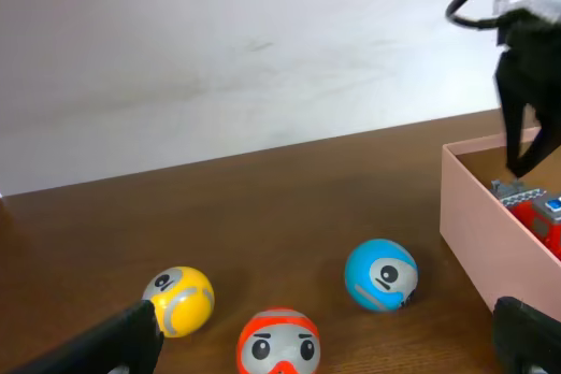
the blue ball at (382,272) distance (gripper tips) (inches) ... 6.9
side shift to align with the yellow ball at (178,291) (inches) ... left 4.7
forward gap from fingertips along the gripper's pointing direction to the yellow ball at (178,291) (inches) ... 5.6
